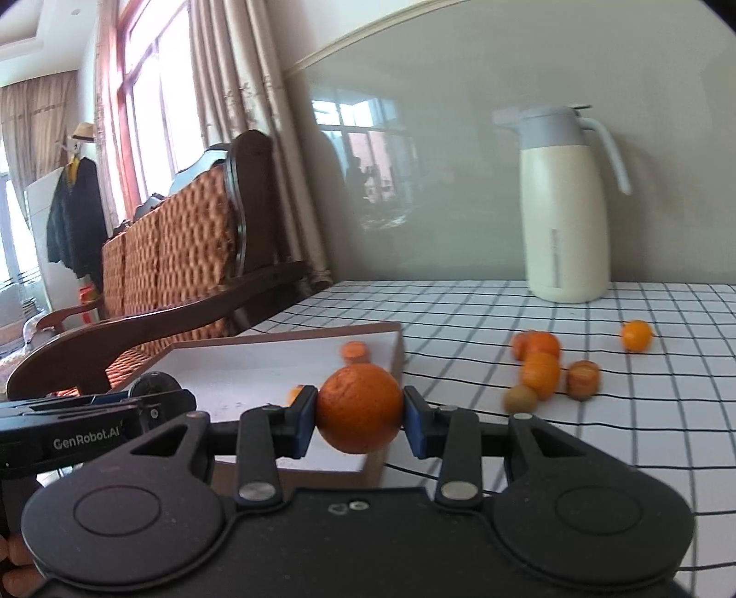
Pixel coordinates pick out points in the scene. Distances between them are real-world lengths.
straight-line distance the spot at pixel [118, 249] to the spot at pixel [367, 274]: 133.3 centimetres
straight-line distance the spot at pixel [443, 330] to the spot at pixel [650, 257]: 39.1 centimetres
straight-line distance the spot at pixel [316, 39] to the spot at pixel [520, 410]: 87.1 centimetres
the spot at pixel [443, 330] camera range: 43.0 centimetres
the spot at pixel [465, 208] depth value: 59.1 centimetres
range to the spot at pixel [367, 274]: 78.1 centimetres
